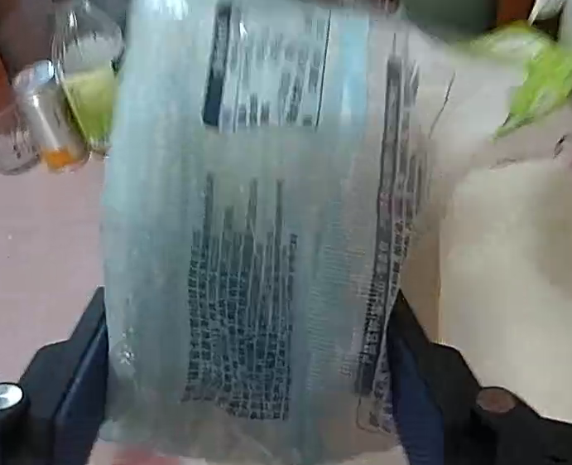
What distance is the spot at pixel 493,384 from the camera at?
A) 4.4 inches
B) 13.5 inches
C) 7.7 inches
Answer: B)
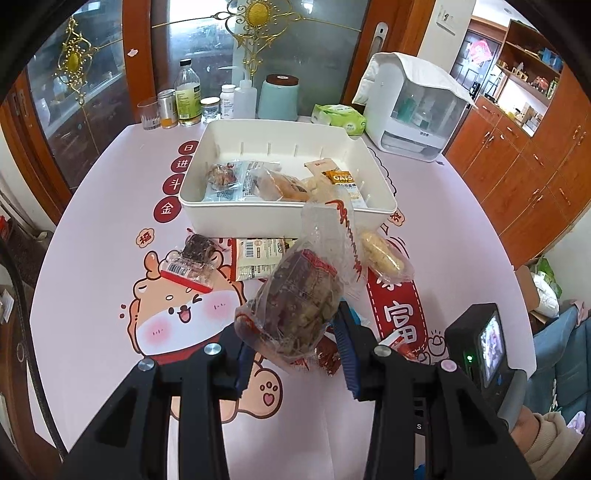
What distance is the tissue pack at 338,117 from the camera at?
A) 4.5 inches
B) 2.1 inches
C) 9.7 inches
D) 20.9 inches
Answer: D)
